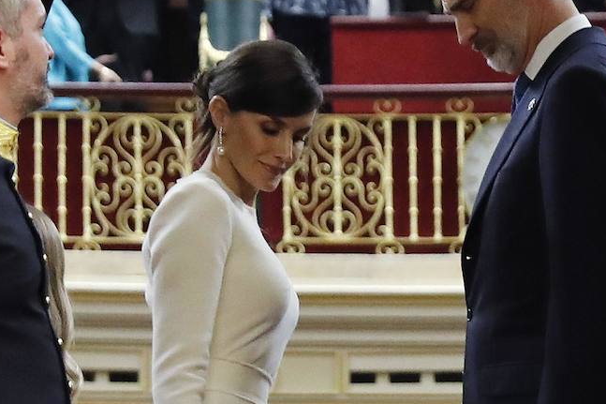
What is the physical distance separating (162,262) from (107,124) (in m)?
12.8

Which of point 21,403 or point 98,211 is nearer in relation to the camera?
point 21,403

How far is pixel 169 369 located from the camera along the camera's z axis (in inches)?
229

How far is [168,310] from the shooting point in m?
5.83

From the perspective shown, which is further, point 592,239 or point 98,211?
point 98,211

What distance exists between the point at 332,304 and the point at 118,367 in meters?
1.15

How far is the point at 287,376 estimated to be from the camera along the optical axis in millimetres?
19194

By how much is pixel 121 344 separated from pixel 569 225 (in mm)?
13388

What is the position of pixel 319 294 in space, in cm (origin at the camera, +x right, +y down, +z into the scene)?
(8, 45, 1848)

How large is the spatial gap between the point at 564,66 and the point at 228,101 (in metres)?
0.58

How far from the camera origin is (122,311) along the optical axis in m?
18.6

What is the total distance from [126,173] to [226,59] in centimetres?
1252

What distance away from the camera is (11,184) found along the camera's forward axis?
5.75 meters

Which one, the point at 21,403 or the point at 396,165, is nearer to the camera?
the point at 21,403

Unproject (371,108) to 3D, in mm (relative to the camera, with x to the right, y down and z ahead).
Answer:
(339, -464, 19053)

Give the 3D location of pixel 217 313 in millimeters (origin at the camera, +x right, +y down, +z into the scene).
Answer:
(-131, 171, 5913)

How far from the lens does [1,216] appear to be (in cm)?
560

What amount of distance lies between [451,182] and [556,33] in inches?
511

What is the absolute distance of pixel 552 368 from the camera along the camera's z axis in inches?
217

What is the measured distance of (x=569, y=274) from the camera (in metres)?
5.57

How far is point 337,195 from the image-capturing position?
18595 millimetres
